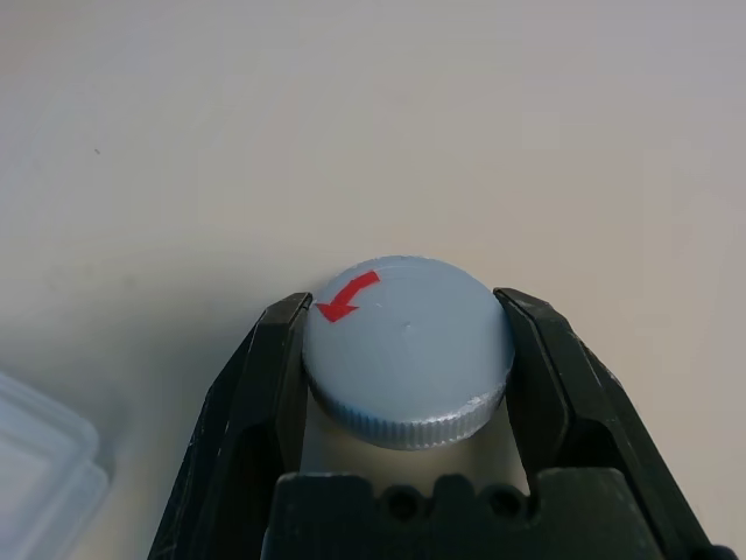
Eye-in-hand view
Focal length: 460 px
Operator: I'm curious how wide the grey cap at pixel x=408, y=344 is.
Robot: 4.7 cm.
